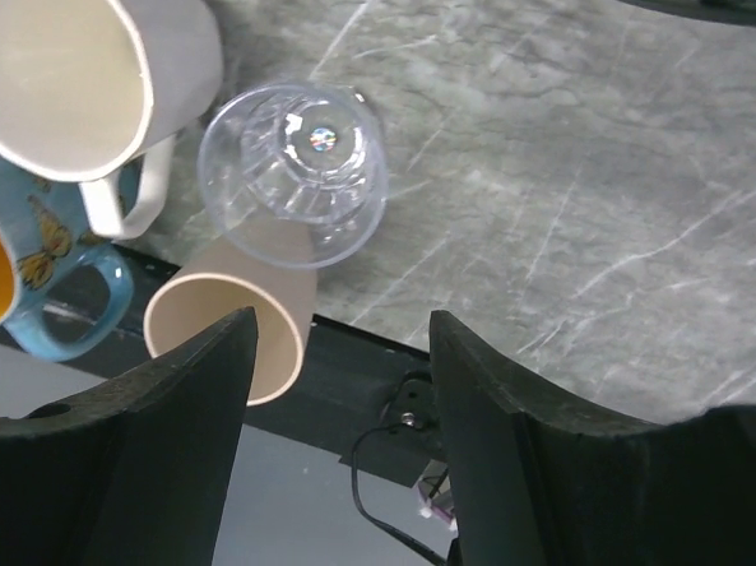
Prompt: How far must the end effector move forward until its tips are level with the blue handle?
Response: 0.05m.

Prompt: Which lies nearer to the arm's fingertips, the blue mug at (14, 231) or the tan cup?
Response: The tan cup.

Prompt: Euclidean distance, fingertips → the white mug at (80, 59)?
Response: 0.17m.

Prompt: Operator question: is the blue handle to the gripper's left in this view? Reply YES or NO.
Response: YES.

